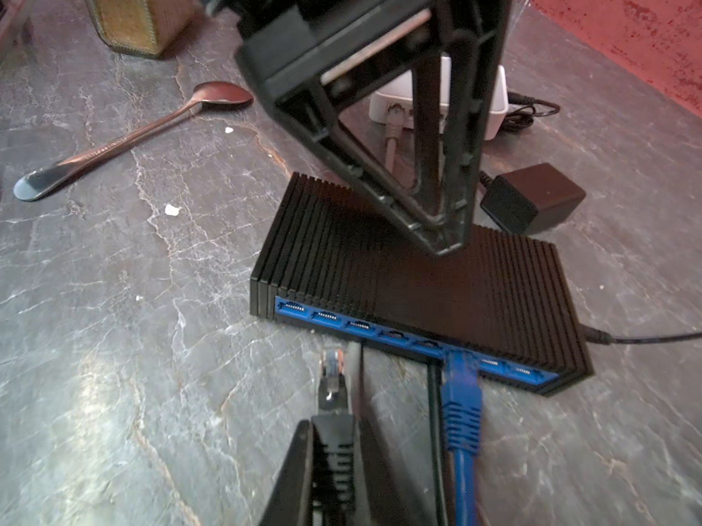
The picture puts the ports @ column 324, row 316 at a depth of 13.3 centimeters.
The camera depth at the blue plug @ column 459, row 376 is 12.8 centimeters.
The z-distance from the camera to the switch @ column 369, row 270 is 13.8 centimeters.
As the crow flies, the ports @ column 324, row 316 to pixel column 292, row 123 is 7.5 centimeters.
